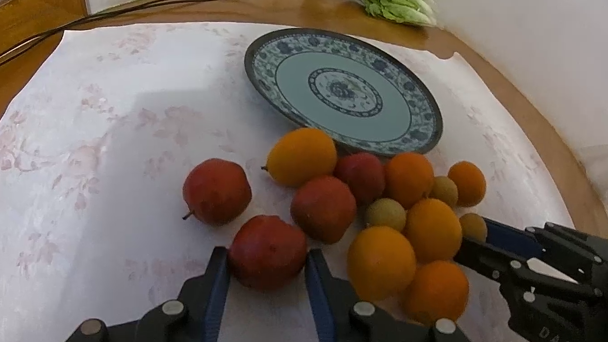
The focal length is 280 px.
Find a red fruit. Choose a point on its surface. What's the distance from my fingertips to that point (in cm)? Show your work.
Where the fingertips would meet: pixel (263, 256), depth ≈ 13.1 cm
Red fruit: pixel (267, 251), depth ≈ 10.4 cm
Forward = object depth − fingertip depth = 10.4 − 13.1 = -2.7 cm
Right of the fingertips ≈ 0.1 cm
Down from the fingertips ≈ -0.9 cm
Distance = √(forward² + right² + down²) = √((-2.7)² + 0.1² + (-0.9)²) = 2.8 cm
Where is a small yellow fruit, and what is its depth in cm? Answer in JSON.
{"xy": [385, 211], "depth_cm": 13.3}
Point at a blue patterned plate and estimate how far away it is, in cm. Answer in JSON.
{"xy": [333, 83], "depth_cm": 21.9}
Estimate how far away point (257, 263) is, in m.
0.10
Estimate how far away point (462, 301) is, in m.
0.10
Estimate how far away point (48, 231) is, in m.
0.12
